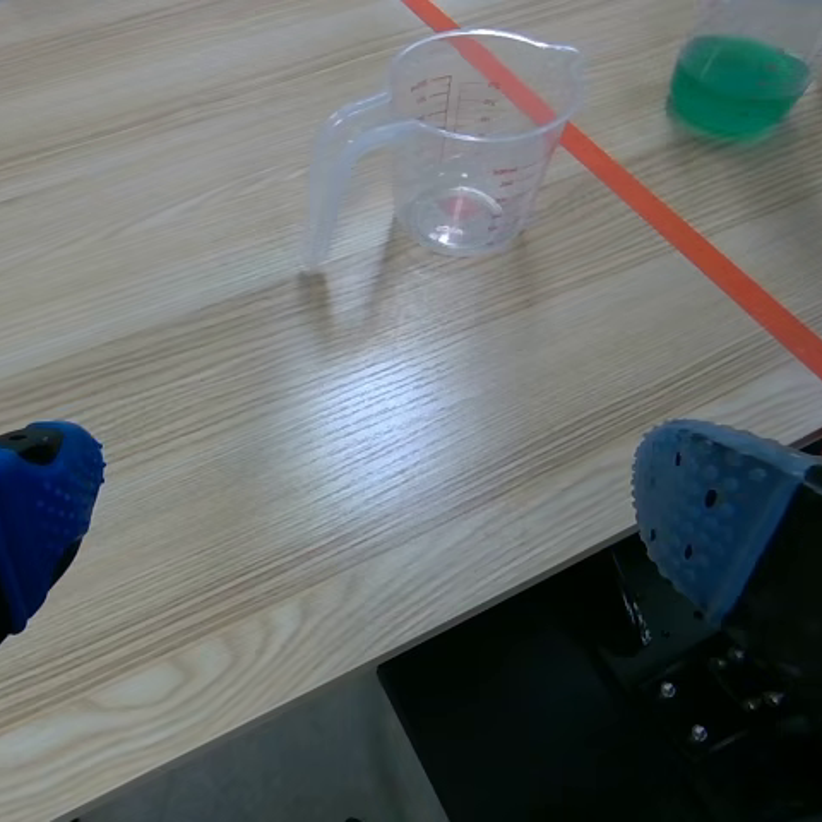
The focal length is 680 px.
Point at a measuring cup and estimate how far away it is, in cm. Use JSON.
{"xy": [471, 153], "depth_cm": 30.5}
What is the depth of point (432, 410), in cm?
32.3
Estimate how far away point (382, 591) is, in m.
0.277
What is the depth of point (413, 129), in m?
0.304
